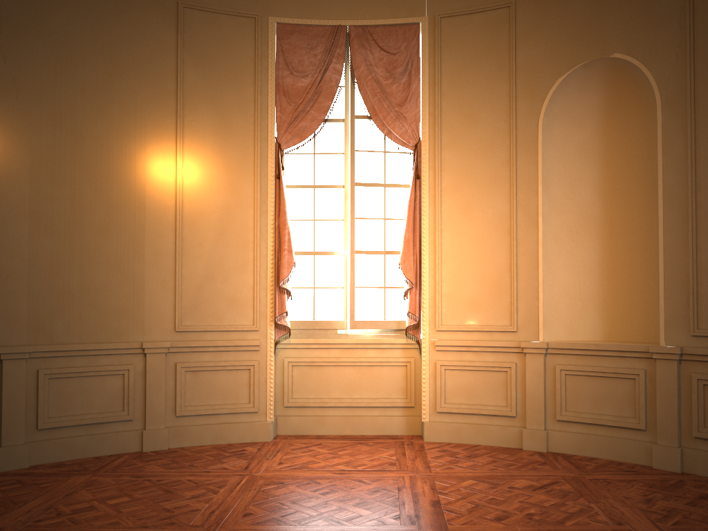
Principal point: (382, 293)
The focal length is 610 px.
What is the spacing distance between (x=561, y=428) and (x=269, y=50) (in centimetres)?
411

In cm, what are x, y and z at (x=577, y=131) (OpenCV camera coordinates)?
(169, -140, 529)

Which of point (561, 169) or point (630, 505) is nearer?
point (630, 505)

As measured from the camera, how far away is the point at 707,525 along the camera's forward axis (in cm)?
327

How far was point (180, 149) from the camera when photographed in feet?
17.0

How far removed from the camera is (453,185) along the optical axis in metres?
5.38

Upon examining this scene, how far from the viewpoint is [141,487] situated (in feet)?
13.1

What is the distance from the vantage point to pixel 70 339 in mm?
4743

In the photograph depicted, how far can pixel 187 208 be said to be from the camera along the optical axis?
5222mm

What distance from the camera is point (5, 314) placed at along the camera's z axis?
175 inches

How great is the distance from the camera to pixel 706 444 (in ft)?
14.0

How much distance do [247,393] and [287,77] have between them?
283 centimetres

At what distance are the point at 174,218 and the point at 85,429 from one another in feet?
5.98

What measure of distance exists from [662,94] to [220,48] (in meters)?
3.64

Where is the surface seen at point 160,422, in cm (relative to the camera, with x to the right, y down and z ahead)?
(-183, 106, 504)

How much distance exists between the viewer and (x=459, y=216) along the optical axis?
17.6 ft

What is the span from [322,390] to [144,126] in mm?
2748

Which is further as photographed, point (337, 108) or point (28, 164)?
point (337, 108)

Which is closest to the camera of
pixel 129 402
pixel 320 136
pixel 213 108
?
pixel 129 402

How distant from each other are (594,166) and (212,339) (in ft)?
11.8

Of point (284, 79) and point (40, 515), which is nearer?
point (40, 515)

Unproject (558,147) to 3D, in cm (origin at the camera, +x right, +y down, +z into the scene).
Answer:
(151, -125, 524)

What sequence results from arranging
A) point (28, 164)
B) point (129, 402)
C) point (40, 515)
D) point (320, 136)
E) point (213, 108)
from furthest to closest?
point (320, 136) > point (213, 108) > point (129, 402) > point (28, 164) > point (40, 515)
